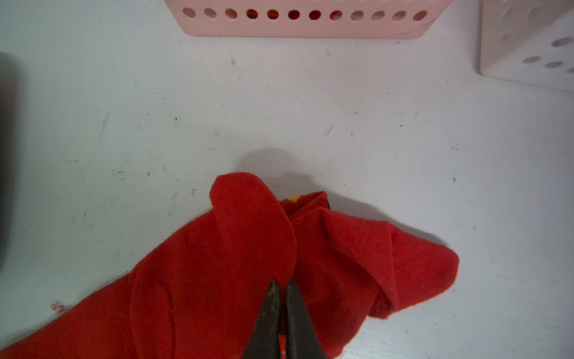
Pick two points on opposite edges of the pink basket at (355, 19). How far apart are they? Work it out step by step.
Actual size ≈ 18.7 cm
Edges: (175, 19), (435, 19)
Apparent size = 435 − 175 = 260 px
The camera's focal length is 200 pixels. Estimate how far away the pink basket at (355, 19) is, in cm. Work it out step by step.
Depth = focal length × actual size / apparent size = 200 × 18.7 / 260 = 14.4 cm
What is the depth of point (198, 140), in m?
0.152
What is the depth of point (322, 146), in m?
0.151
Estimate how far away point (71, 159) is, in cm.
15.1
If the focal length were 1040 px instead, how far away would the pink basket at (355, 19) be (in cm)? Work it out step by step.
Depth = focal length × actual size / apparent size = 1040 × 18.7 / 260 = 74.8 cm
